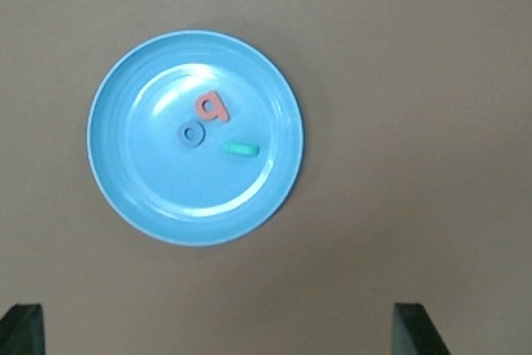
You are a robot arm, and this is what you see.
<question>Is the blue plate @ (194, 125) right of the gripper or left of it?</question>
<answer>left</answer>
<question>If the gripper moves 200 millimetres in the direction it points, is it still short of the blue plate @ (194, 125), or not? Write 1 for yes and 0 for no.</question>
<answer>1</answer>
